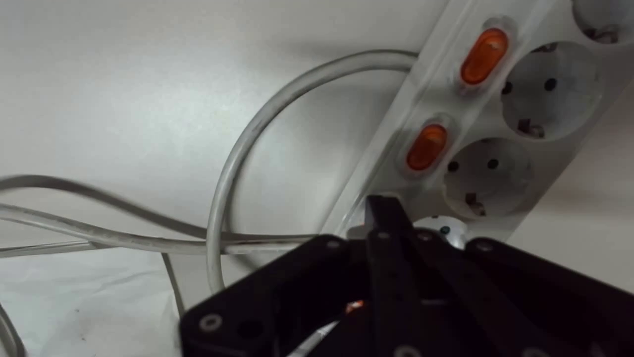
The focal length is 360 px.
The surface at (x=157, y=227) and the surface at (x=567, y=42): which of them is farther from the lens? surface at (x=157, y=227)
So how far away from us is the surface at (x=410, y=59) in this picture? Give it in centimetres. 18.4
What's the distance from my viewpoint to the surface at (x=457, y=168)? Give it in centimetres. 18.2
